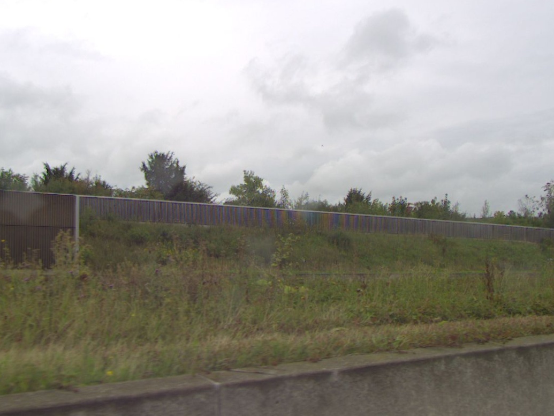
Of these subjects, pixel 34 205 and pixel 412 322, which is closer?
pixel 412 322

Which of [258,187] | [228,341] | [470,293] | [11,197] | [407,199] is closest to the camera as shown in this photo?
[228,341]

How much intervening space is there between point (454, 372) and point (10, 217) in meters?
21.6

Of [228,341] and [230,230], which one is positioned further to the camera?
[230,230]

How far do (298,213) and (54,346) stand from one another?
38598 millimetres

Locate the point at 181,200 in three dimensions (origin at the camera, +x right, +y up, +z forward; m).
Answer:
(-6.61, 0.51, 35.80)

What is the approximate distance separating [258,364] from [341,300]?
3.49m

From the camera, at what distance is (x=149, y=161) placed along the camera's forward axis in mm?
37858

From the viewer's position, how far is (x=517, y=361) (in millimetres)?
3484

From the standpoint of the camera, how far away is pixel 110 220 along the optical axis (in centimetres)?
3160

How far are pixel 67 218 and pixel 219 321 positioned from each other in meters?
20.3

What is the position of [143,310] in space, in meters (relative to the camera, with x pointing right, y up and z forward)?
(-1.24, -0.90, 4.71)

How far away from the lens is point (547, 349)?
12.2ft

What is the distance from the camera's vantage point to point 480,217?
64.0 meters

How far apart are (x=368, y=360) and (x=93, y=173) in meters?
35.4

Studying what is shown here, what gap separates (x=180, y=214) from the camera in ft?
117

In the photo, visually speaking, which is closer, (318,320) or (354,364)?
(354,364)

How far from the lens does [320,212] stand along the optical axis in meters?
42.8

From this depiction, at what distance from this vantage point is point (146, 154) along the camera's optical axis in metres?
39.0

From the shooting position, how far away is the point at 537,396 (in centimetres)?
350

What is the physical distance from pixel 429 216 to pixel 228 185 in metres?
19.4

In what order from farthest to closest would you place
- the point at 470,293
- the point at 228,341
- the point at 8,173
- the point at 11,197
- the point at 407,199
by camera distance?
the point at 407,199 → the point at 8,173 → the point at 11,197 → the point at 470,293 → the point at 228,341

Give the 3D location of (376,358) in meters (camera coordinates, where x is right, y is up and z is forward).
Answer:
(0.51, -0.76, 2.80)
